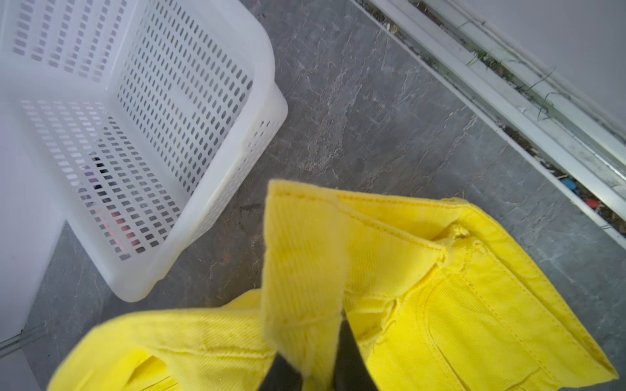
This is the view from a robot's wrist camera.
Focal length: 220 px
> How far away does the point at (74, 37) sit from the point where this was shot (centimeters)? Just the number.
28.4
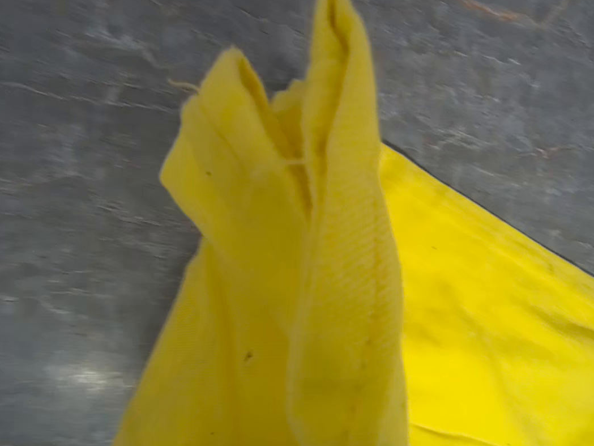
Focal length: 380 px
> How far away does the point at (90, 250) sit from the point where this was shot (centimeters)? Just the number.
25.2
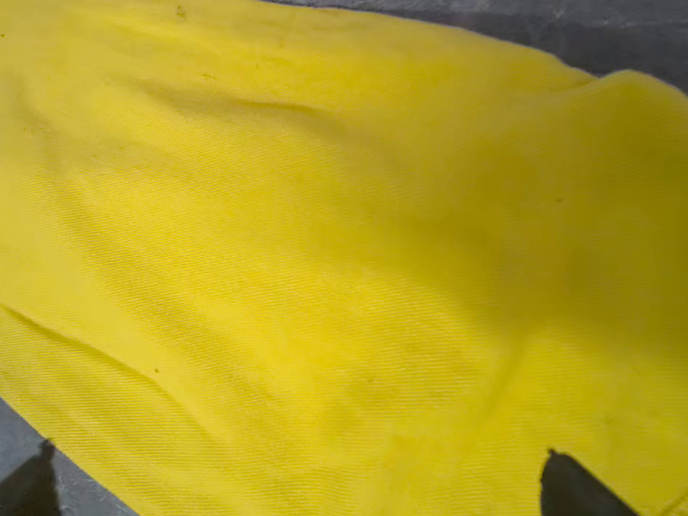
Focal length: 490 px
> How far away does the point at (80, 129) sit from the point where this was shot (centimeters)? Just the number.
24.3
